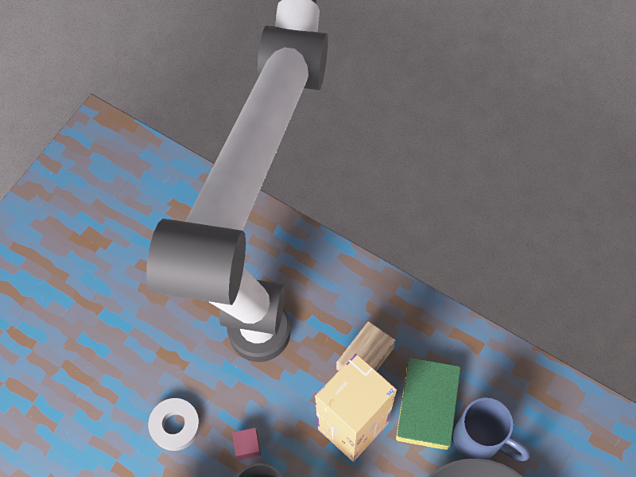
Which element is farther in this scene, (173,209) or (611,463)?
(173,209)

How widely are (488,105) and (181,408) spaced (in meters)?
1.569

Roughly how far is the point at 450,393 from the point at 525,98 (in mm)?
1489

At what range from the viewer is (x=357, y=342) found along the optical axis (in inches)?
50.40

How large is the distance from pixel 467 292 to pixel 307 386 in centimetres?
111.3

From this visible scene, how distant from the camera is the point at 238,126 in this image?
0.958 metres

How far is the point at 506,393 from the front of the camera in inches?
50.84

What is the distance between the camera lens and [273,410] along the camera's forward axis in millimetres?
1288

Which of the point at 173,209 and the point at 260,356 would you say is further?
the point at 173,209

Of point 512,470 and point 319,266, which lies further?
point 319,266

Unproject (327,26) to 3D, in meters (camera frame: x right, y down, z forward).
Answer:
(0.029, -0.620, 2.668)

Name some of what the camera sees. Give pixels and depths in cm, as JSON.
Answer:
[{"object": "block", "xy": [369, 347], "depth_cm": 127.7}, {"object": "sponge", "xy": [428, 403], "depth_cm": 125.6}]

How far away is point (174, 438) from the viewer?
125.6 cm

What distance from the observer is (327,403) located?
3.562ft

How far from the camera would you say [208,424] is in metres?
1.282

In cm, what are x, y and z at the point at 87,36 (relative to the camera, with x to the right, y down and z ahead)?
(-67.5, -59.3, 267.1)

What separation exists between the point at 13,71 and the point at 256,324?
174.7cm

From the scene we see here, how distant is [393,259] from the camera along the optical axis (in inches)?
93.57
